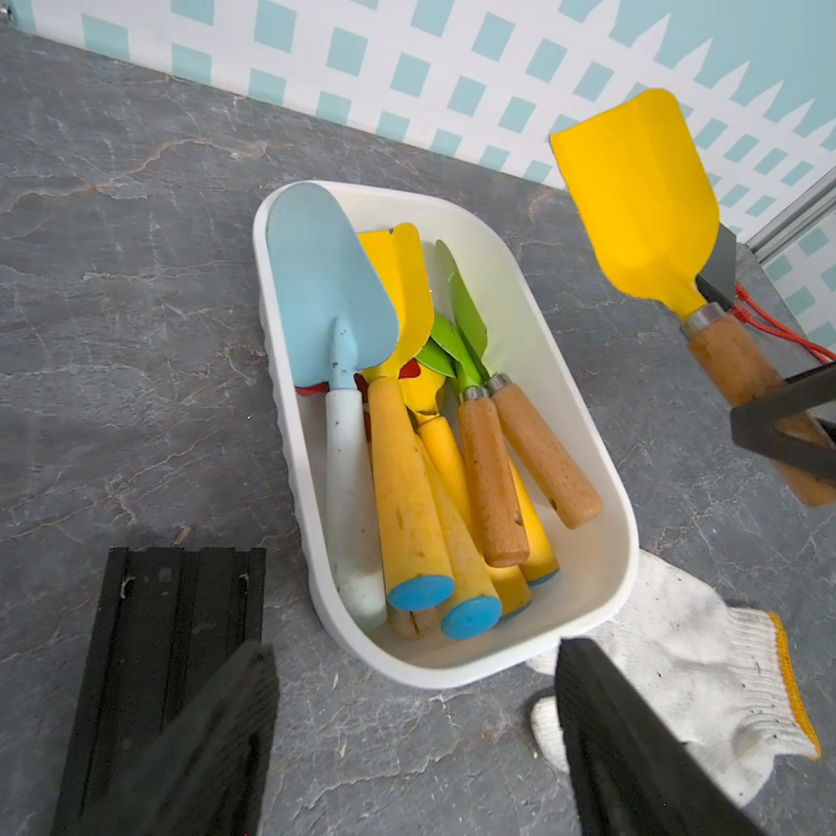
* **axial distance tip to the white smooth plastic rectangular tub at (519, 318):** 22 centimeters
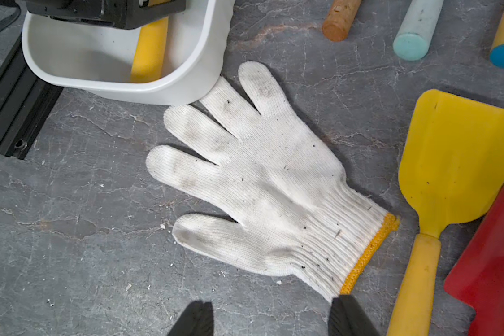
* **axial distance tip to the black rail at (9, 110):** 22 centimeters
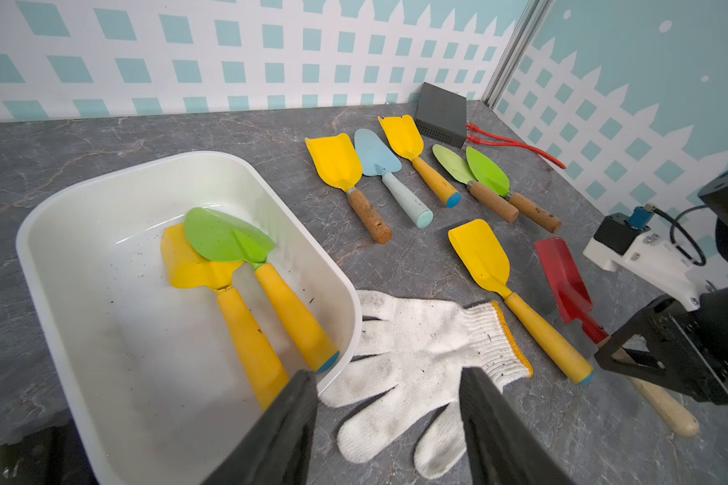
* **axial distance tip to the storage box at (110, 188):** 17 centimeters
